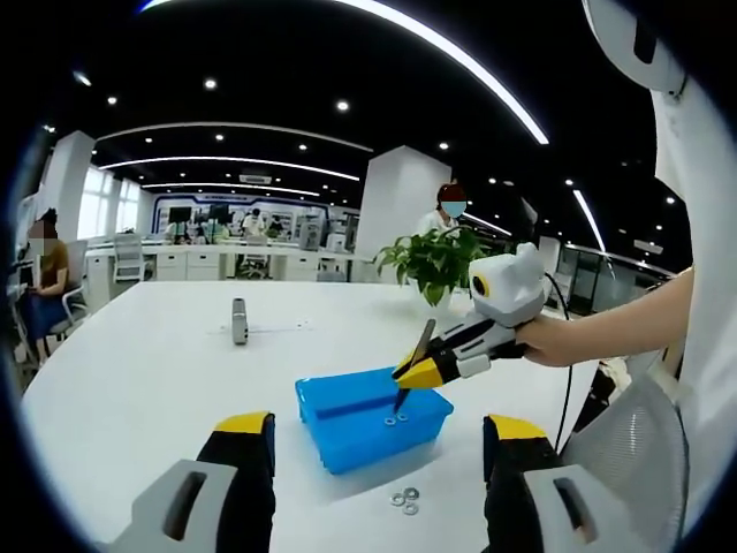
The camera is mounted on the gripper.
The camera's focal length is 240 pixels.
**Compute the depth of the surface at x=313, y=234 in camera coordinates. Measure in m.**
3.14 m.

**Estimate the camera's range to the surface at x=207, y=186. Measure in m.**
4.05 m.

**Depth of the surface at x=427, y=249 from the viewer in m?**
0.76 m.

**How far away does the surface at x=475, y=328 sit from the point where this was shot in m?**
0.26 m.

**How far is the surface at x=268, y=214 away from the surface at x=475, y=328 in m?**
5.56 m.

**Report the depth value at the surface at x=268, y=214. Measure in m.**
4.77 m.

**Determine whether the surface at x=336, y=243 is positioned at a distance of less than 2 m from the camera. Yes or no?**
No.

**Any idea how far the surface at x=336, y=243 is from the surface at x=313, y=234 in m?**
0.35 m.

